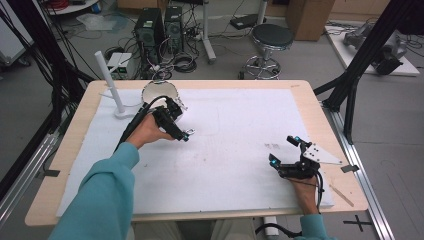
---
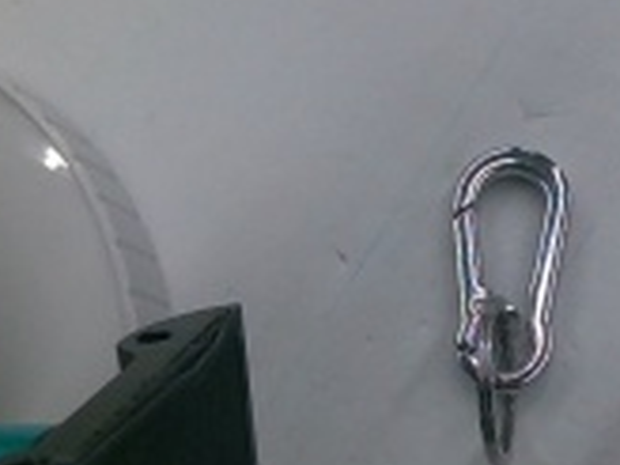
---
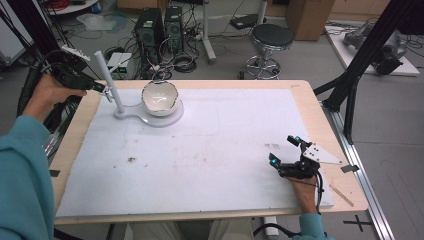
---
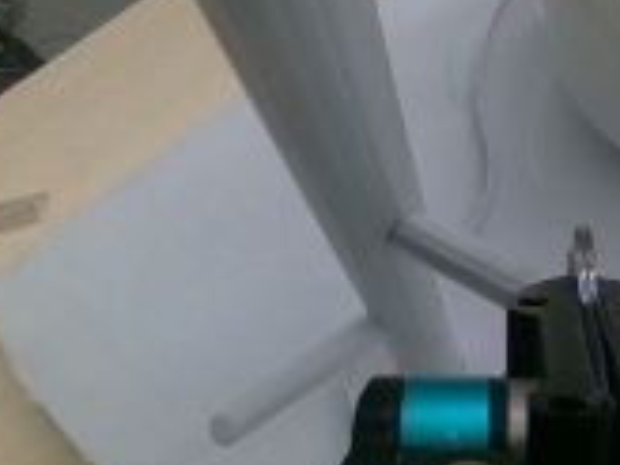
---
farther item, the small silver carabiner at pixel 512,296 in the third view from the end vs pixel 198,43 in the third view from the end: pixel 198,43 in the third view from the end
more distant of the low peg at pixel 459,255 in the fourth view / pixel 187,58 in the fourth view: pixel 187,58 in the fourth view
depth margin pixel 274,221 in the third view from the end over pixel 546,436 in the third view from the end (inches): 1.0
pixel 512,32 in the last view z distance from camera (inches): 12.3
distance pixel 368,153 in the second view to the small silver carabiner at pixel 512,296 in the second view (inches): 1.6
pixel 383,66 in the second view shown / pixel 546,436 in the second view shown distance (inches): 3.3
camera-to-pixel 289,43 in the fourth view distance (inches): 3.9
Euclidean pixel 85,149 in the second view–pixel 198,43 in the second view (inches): 1.3
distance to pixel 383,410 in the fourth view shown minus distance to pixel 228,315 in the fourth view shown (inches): -8.1
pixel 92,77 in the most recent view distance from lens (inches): 14.6
